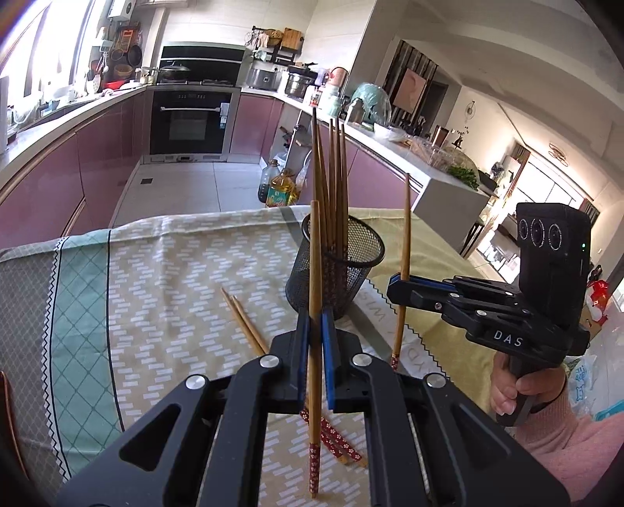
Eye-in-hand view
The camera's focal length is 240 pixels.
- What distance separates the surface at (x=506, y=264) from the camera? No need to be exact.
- 11 feet
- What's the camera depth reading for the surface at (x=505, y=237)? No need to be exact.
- 11 feet
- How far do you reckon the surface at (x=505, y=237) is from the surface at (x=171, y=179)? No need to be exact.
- 16 feet
